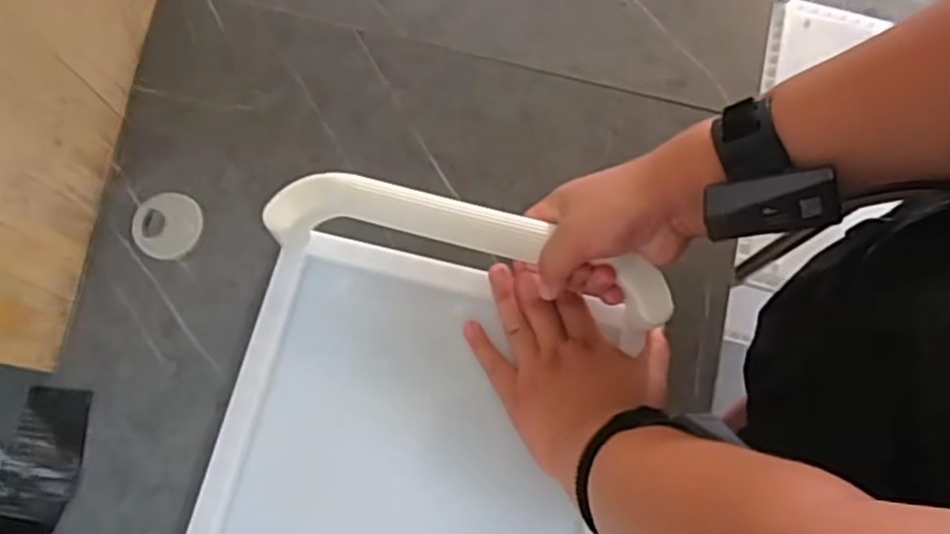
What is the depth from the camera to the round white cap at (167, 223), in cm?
61.5
